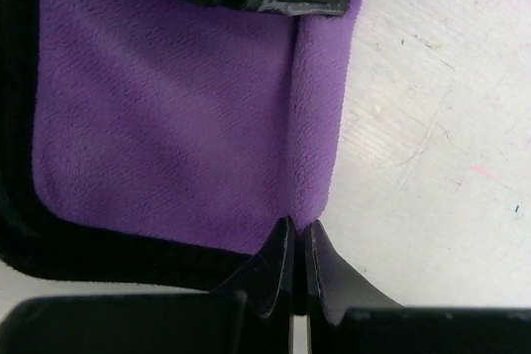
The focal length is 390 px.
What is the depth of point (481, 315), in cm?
3.3
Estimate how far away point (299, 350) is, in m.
0.196
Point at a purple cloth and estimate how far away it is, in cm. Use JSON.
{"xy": [187, 119], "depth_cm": 16.2}
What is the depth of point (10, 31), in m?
0.150
